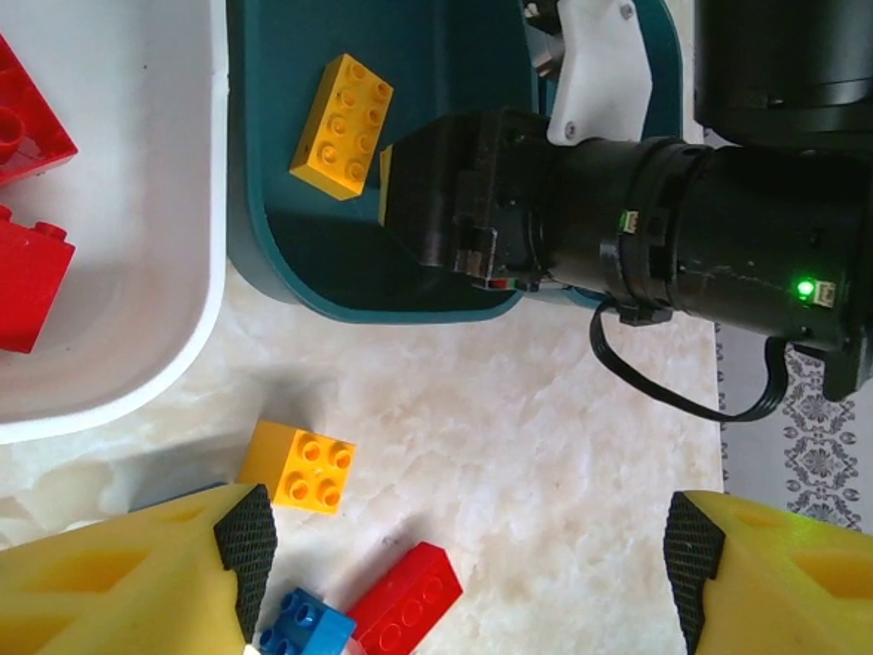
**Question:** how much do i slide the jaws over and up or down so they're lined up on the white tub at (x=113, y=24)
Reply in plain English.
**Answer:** 14.4 centimeters left and 7.1 centimeters up to line up with the white tub at (x=113, y=24).

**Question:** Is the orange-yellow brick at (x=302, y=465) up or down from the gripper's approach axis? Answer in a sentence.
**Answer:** For pointing at the orange-yellow brick at (x=302, y=465), the required vertical shift in the end effector's frame is down.

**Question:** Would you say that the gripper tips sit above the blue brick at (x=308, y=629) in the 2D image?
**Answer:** Yes.

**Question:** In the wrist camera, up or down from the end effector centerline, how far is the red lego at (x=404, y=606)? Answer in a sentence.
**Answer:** The red lego at (x=404, y=606) is 19.9 centimeters down.

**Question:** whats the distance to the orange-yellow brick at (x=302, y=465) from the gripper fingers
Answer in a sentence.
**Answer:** It measures 17.0 centimeters.

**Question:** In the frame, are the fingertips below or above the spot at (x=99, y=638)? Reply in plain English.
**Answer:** In the frame, the fingertips are above the spot at (x=99, y=638).

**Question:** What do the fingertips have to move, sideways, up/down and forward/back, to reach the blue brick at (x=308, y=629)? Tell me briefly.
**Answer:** 7.1 centimeters left, 16.9 centimeters down and 9.7 centimeters forward.

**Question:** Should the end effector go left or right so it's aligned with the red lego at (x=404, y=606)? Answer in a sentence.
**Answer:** I'd say left.

